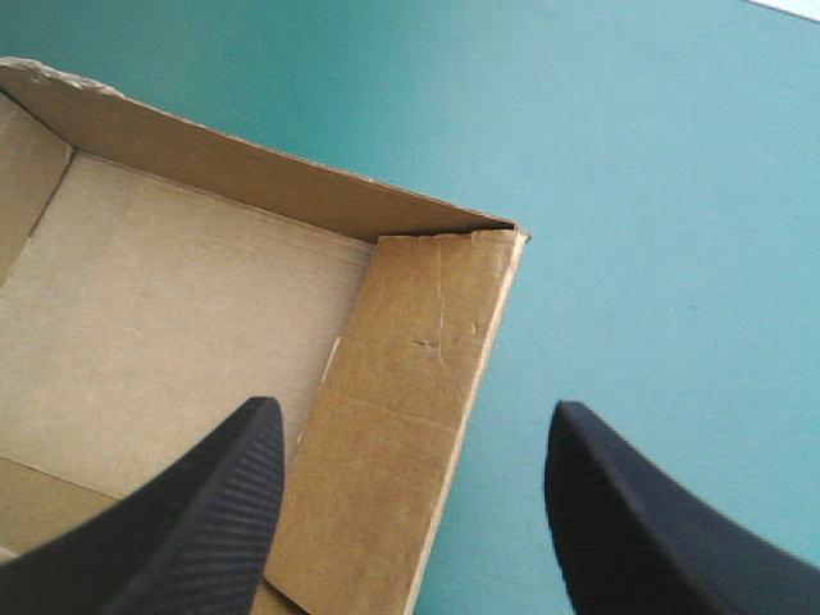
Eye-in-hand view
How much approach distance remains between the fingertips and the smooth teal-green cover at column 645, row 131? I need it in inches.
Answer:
11.8 in
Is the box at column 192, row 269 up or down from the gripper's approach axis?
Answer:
Down
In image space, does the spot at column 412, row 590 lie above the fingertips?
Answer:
No
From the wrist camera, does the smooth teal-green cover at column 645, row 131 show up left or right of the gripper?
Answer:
Right
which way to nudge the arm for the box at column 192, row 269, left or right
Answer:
Left
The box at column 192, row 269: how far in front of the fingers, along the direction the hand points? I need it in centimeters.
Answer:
25.1 cm
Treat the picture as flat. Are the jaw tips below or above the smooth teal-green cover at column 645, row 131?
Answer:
Below
